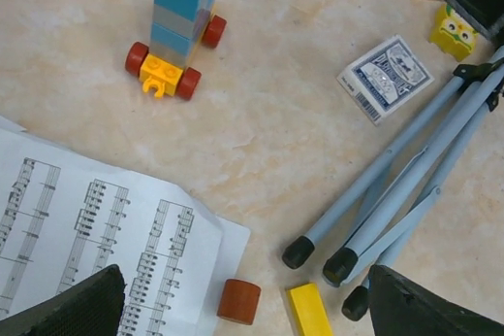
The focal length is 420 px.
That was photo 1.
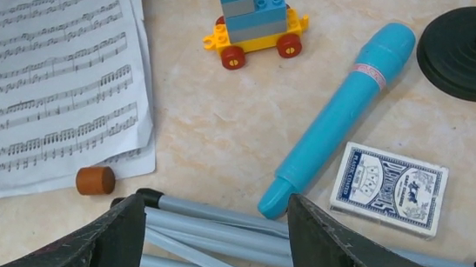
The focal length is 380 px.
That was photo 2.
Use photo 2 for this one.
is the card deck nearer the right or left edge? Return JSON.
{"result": "right"}
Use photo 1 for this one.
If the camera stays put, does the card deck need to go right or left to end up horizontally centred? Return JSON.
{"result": "left"}
